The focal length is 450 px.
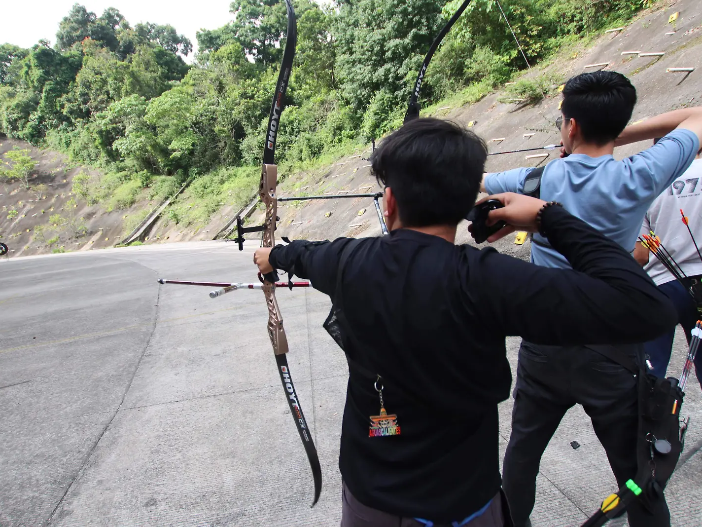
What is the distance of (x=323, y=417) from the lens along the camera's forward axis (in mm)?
3513

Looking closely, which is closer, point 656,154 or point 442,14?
point 656,154

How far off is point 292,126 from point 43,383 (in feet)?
89.9

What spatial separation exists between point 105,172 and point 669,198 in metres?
49.7

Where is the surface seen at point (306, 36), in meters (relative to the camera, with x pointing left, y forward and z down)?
(2.95, 29.73, -14.93)

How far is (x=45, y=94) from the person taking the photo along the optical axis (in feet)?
164

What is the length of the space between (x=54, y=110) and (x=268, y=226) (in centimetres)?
6162

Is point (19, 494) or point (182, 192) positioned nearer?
point (19, 494)

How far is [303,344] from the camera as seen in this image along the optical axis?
5.26 meters

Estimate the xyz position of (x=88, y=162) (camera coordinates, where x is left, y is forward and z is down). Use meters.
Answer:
(27.51, 46.11, -10.55)

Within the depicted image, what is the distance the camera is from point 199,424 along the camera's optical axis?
140 inches

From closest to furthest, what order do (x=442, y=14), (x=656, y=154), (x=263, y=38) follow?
(x=656, y=154), (x=442, y=14), (x=263, y=38)

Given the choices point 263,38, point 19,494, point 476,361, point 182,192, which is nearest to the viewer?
point 476,361

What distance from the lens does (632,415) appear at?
5.09 feet

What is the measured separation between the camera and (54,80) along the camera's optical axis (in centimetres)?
5061

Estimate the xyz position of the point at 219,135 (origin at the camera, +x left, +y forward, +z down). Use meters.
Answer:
(10.58, 35.72, -10.17)

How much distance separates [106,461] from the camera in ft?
10.2

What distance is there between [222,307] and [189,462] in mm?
4654

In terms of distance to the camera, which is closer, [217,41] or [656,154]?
[656,154]

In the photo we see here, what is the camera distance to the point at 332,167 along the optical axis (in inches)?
896

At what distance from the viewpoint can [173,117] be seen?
3642 cm

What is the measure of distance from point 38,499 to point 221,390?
1.65 m

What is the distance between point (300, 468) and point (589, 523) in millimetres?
1840
